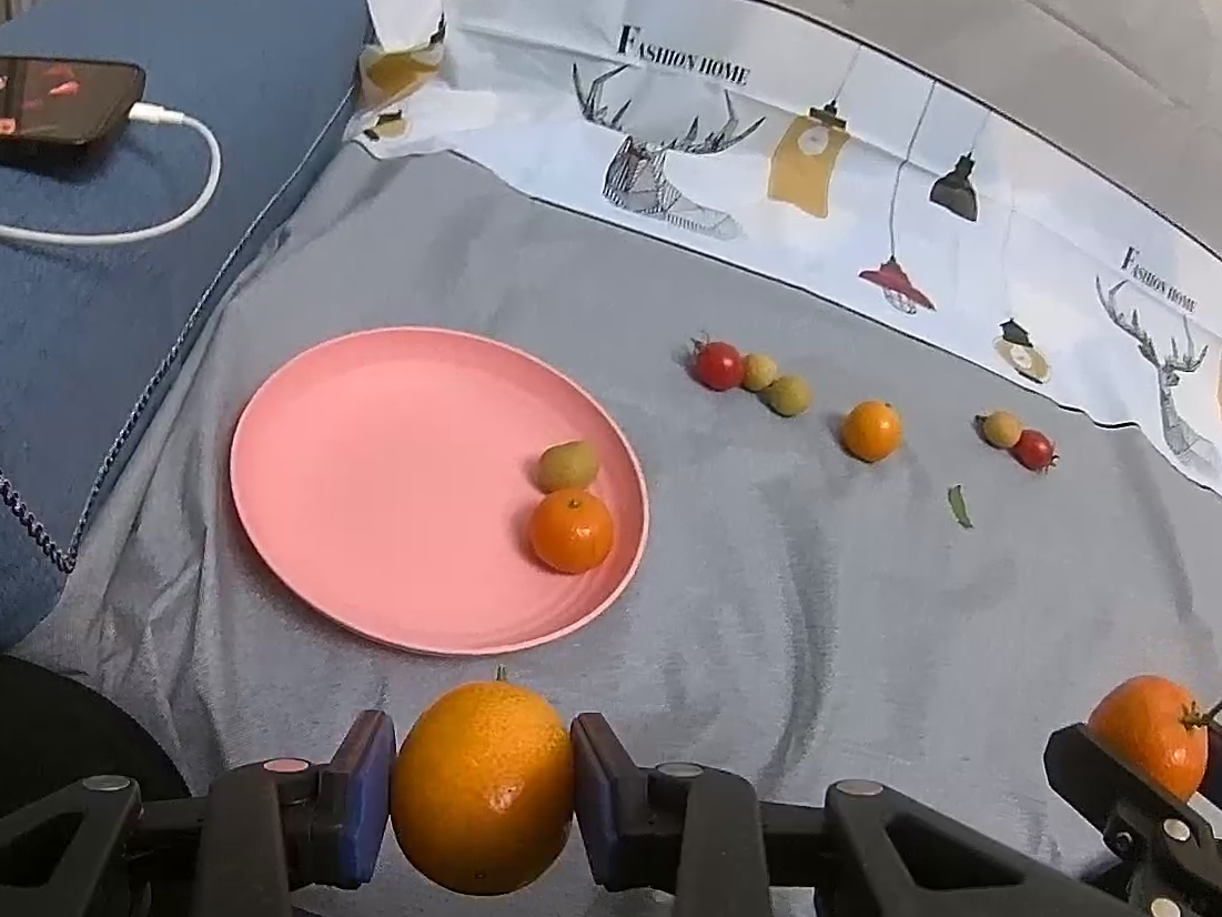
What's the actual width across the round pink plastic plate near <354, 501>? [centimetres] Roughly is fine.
20 cm

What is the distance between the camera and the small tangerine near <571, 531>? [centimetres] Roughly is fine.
37 cm

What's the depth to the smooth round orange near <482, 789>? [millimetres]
124 mm

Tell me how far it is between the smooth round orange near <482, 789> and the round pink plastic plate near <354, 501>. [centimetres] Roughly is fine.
27 cm

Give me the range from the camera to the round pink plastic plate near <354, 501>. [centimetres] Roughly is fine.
38 cm

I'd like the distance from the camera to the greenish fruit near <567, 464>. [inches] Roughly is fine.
16 in

